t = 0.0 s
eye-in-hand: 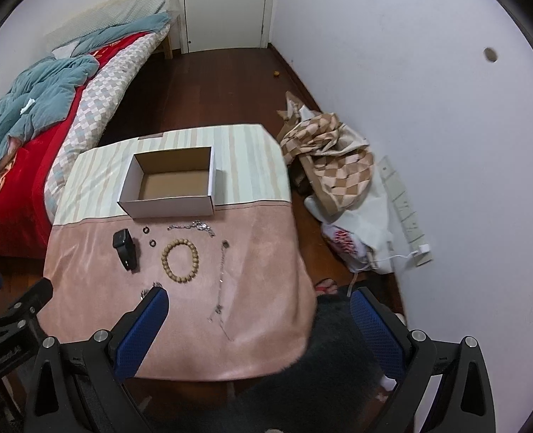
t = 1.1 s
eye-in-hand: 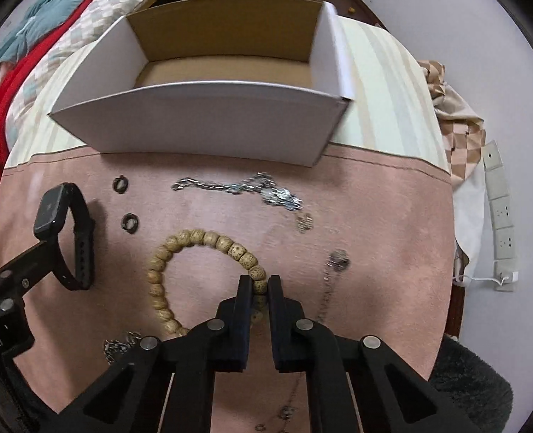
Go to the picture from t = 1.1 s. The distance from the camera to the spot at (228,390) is 109 mm.
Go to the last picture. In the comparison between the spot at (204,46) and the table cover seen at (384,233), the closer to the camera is the table cover seen at (384,233).
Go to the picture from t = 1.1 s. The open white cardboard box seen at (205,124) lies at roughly 109 mm from the camera.
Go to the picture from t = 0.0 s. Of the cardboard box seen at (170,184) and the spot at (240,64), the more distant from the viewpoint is the spot at (240,64).
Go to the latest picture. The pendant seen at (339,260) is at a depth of 130 mm.
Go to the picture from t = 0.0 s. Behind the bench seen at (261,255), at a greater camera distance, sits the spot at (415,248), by 266 mm.
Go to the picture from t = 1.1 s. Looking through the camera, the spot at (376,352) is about 57 mm away.
